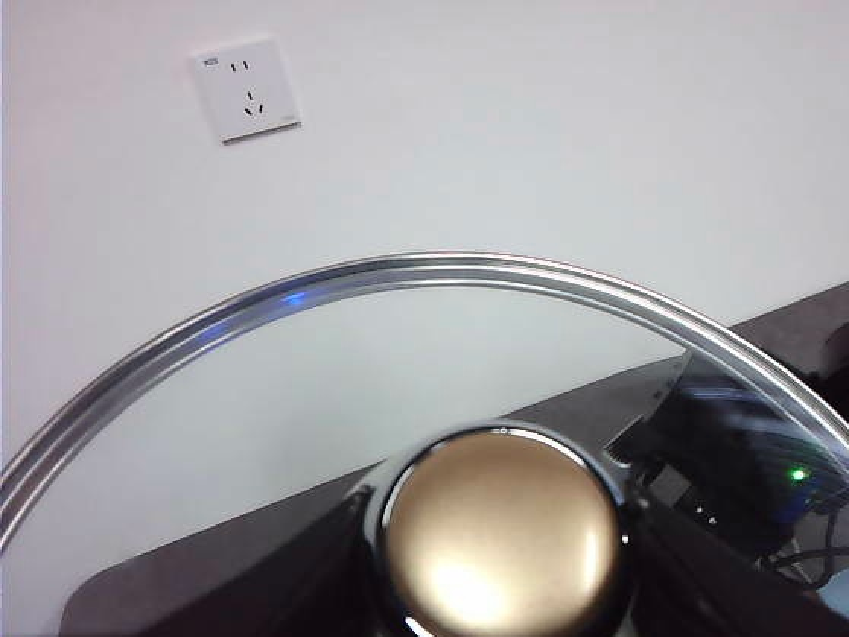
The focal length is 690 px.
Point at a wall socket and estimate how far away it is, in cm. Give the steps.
Position in the image: (242, 87)
Edge pixels: (203, 103), (288, 78)
Apparent size = sqrt((288 - 203)**2 + (103 - 78)**2) = 89 px
Physical size ~ 8.9 cm
Distance from the camera = focal length * physical size / apparent size = 690 * 8.9 / 89 = 69.0 cm
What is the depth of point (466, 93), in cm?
81.8
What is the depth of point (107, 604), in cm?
83.2
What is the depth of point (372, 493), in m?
0.115
